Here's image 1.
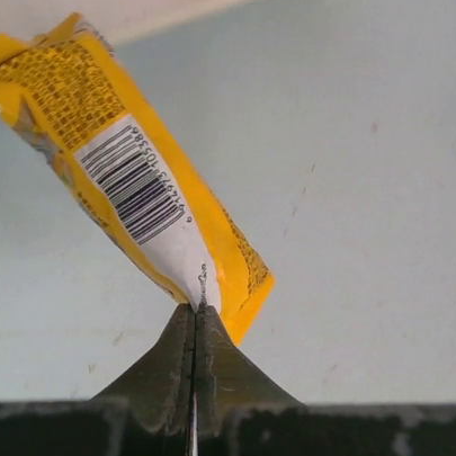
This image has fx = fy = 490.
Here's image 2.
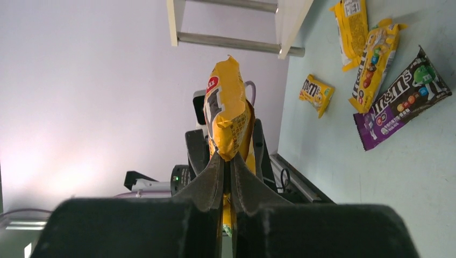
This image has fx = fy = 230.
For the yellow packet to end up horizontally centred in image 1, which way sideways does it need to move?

right

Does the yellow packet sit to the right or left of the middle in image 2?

right

